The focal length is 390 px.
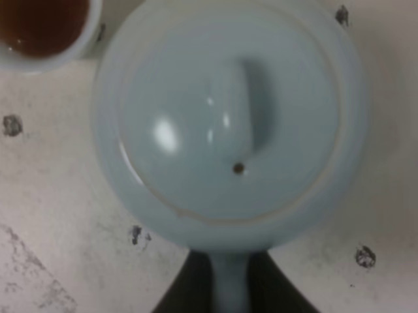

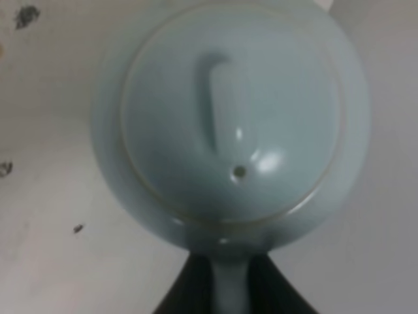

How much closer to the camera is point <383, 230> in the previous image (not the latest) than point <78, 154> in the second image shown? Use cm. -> 6.4 cm
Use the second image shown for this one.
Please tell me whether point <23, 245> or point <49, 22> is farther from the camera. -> point <23, 245>
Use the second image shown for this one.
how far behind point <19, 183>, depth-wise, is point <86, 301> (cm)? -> about 14.6 cm
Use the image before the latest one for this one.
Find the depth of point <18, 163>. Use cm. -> about 19.3 cm
